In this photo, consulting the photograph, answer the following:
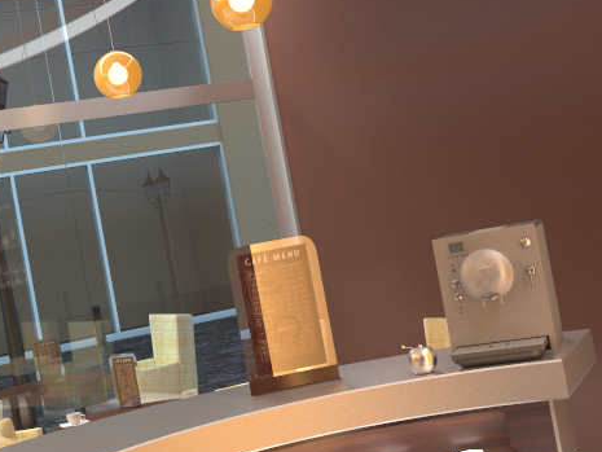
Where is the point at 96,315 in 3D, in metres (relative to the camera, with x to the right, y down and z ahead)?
(-1.41, 0.62, 7.83)

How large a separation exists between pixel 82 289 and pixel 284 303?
4787 millimetres

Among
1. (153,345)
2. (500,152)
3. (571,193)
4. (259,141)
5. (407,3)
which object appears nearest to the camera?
(571,193)

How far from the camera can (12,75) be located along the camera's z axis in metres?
7.68

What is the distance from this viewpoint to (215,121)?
330 inches

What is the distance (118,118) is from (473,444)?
5296 mm

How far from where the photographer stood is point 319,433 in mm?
2987

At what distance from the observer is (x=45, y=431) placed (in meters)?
7.60

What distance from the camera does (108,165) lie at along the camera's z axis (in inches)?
313

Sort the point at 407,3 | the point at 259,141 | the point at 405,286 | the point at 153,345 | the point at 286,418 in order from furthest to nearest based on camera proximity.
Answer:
the point at 259,141, the point at 153,345, the point at 405,286, the point at 407,3, the point at 286,418

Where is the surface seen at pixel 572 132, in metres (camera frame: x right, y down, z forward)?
(1.29, -0.45, 5.66)

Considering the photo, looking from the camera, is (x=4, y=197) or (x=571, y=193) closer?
(x=571, y=193)

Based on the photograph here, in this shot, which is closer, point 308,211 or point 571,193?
point 571,193

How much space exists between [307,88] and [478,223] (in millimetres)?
2014

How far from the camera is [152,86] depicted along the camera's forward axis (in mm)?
8159

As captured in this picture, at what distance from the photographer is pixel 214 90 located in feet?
27.5

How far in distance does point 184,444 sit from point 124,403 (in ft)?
11.2

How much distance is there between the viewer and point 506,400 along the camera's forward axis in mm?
3009

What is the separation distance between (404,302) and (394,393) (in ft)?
14.7

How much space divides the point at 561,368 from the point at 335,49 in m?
4.99

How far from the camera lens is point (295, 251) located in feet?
10.7

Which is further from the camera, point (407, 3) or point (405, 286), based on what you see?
point (405, 286)

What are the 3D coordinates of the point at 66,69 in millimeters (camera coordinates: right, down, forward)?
(-1629, -1093, 7868)
